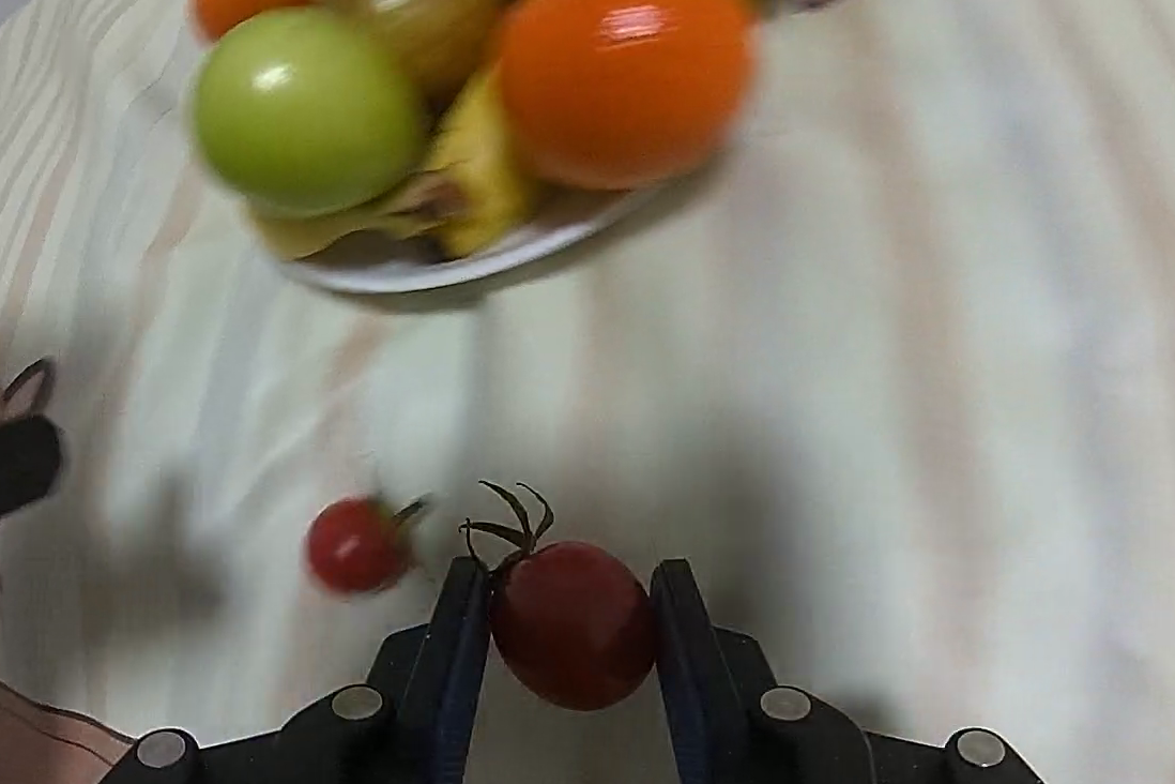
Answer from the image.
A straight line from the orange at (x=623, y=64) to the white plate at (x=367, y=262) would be 10 cm long.
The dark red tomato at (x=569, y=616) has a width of 3 cm.
